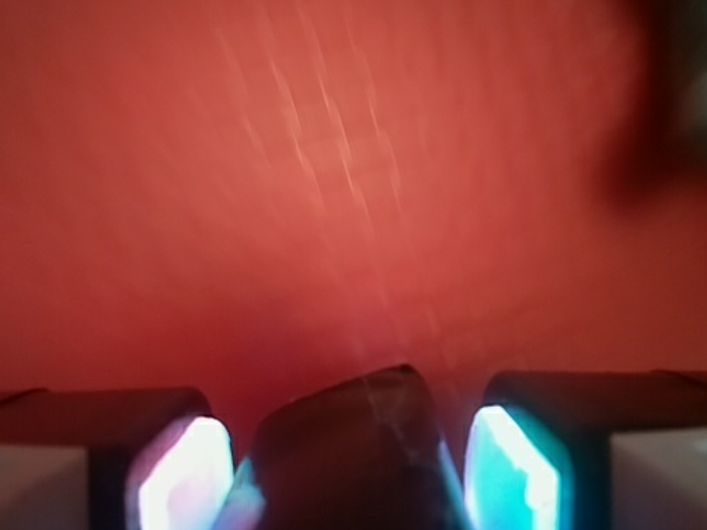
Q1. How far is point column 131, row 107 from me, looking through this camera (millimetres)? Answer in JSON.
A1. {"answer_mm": 88}

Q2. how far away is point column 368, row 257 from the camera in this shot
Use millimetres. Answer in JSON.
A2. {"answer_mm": 103}

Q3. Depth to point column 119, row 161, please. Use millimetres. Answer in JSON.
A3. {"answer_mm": 88}

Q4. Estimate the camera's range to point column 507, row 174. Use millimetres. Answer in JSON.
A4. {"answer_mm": 111}

